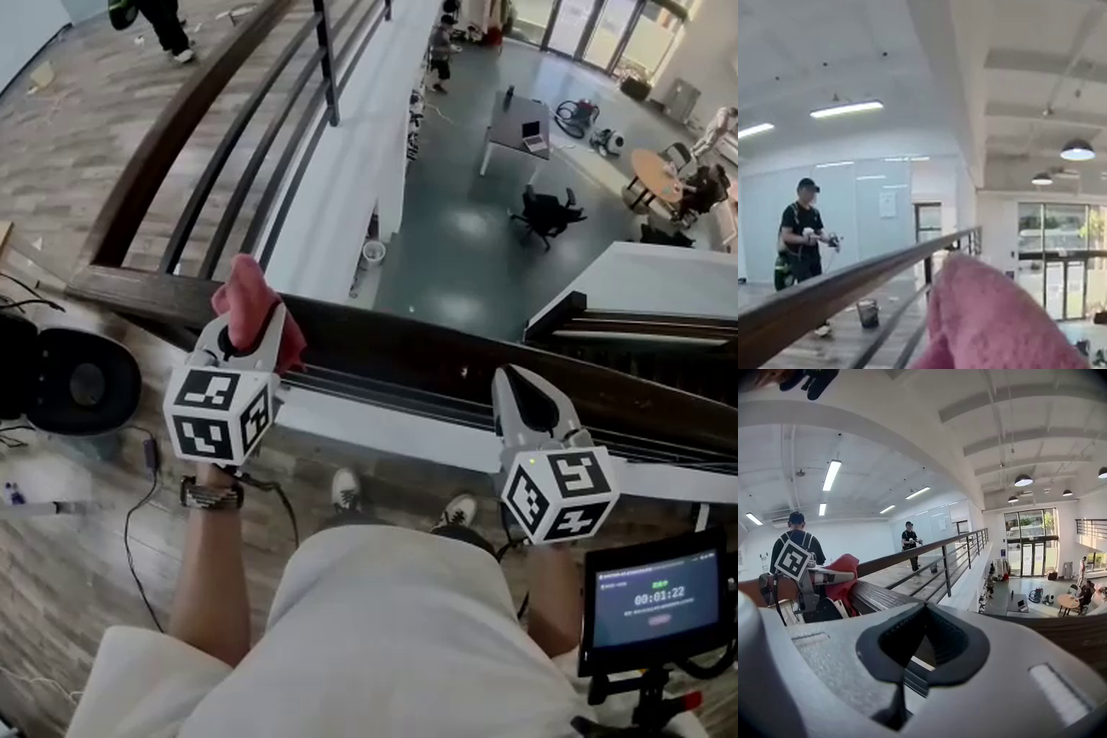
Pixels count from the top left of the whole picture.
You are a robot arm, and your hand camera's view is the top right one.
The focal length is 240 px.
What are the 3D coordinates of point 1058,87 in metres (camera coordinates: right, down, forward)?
(2.039, -1.748, 3.649)

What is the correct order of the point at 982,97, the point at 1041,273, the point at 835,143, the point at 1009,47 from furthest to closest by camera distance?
the point at 1041,273 → the point at 835,143 → the point at 982,97 → the point at 1009,47

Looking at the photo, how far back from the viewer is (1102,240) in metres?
6.29

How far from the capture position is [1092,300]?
605.3 centimetres

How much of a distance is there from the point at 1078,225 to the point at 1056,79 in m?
5.12

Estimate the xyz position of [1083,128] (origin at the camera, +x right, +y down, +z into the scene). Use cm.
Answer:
(356.1, -154.0, 495.8)

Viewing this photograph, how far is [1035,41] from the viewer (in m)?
3.13

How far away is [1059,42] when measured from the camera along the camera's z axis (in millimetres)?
3016

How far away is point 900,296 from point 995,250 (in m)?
4.19

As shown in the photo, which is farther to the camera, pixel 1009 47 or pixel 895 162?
pixel 895 162

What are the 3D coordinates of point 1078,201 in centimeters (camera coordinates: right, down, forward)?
(487.1, 31.9, 670.6)

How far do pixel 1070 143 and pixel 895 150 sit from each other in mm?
3179

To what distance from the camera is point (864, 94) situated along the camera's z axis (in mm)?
4864

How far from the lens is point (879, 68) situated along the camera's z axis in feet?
13.69

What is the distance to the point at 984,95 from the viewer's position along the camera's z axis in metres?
4.45

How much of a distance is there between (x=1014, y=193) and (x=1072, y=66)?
14.145 feet

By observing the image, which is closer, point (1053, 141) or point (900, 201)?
point (900, 201)

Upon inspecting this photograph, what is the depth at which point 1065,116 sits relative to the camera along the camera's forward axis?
4.45 m

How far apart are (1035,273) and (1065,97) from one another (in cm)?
536.2

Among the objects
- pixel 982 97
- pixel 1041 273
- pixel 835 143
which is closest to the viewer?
pixel 982 97

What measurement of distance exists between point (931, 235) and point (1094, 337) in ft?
19.98

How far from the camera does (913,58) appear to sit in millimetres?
3888

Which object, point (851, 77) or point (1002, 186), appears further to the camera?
point (1002, 186)
